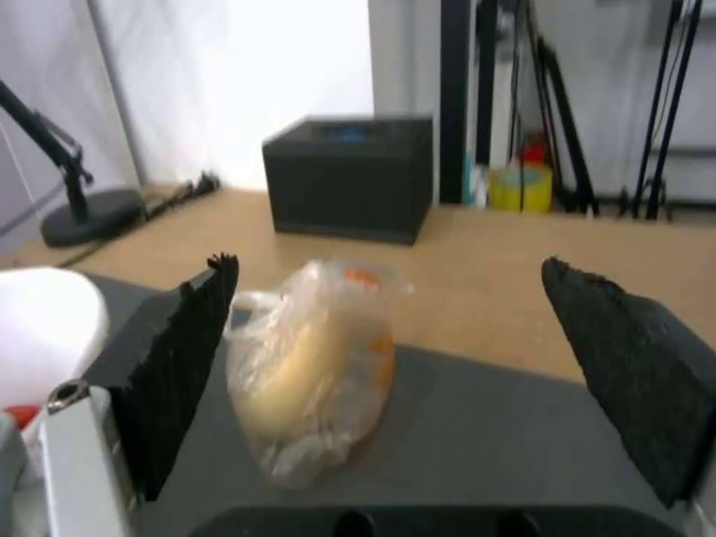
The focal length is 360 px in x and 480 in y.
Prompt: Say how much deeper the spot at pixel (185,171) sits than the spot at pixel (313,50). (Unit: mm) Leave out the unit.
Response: 194

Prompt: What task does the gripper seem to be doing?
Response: It seems to be reaching with open fingers to pick up the item in front of it.

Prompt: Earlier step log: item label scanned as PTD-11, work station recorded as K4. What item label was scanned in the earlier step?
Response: PTD-11

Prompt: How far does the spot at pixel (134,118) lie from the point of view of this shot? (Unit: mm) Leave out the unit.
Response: 732

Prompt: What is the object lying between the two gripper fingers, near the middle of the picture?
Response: It is a clear plastic bag with a pale yellowish item, possibly bread, inside.

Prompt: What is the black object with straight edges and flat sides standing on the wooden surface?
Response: It is a black box.

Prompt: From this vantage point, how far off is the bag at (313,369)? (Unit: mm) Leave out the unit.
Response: 221

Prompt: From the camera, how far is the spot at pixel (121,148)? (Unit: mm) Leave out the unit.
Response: 733

